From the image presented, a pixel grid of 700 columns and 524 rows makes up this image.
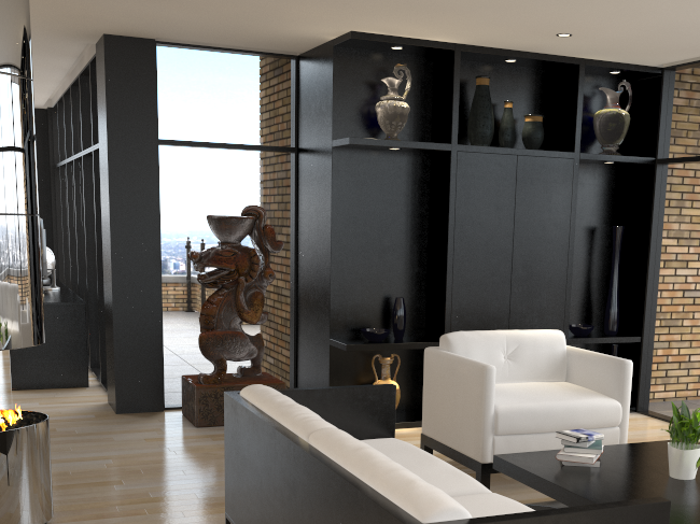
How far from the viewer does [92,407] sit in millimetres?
7529

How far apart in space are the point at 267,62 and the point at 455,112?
1.63 metres

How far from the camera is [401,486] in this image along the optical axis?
2569mm

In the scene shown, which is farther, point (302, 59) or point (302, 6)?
point (302, 59)

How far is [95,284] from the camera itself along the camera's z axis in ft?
30.1

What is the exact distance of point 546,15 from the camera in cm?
590

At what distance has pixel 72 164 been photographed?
1073 centimetres

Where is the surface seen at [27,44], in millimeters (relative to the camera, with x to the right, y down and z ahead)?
(-1409, -935, 4493)

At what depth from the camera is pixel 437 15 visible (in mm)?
6045

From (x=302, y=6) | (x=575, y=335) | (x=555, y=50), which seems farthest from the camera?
(x=575, y=335)

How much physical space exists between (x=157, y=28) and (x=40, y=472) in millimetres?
3481

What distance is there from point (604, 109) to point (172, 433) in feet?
13.5

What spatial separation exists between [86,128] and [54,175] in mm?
3361

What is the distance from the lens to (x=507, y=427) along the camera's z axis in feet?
17.0

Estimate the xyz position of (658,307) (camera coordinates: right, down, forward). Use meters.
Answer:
(2.48, 0.35, 7.55)

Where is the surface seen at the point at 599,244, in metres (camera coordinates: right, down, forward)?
(2.06, -0.15, 7.85)

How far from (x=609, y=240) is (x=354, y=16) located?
3.00 meters

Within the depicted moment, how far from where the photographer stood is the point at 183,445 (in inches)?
247

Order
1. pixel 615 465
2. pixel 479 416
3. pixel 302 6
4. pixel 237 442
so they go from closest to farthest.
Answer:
pixel 237 442, pixel 615 465, pixel 479 416, pixel 302 6

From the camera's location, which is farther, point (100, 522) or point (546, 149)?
point (546, 149)

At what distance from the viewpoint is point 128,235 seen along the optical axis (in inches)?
286

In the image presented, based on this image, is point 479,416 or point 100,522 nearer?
point 100,522

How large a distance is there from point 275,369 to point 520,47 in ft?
10.2
